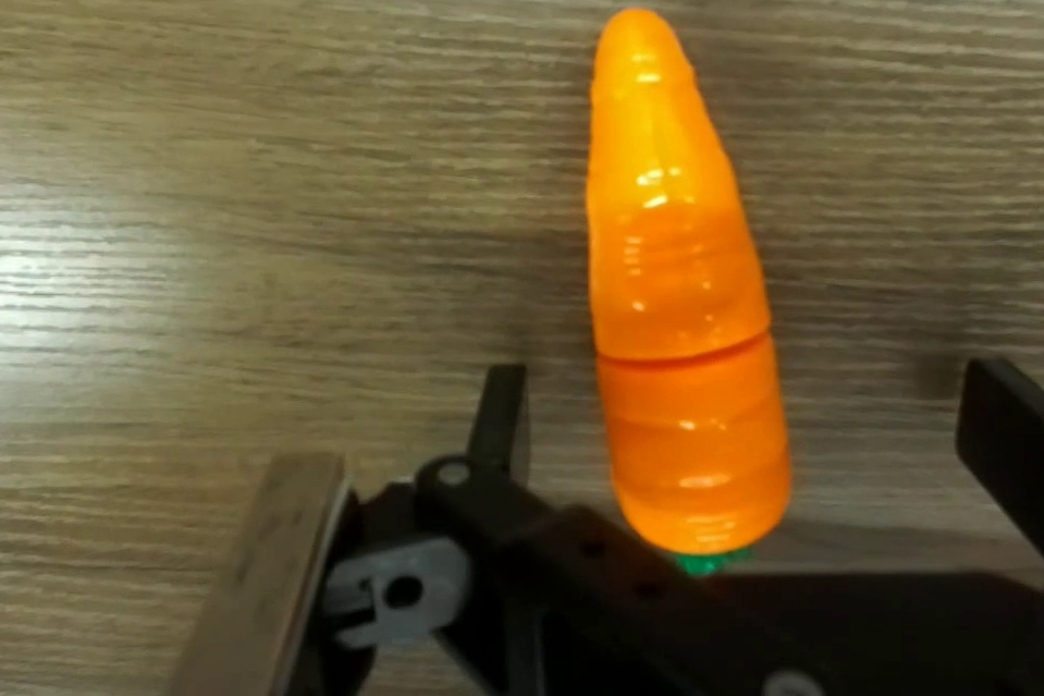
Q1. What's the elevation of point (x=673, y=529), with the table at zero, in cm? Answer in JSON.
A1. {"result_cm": 3.8}

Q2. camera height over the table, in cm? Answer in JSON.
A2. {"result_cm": 16.5}

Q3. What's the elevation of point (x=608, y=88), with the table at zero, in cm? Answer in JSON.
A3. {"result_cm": 1.9}

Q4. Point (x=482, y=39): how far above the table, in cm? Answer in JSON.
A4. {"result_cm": 0.0}

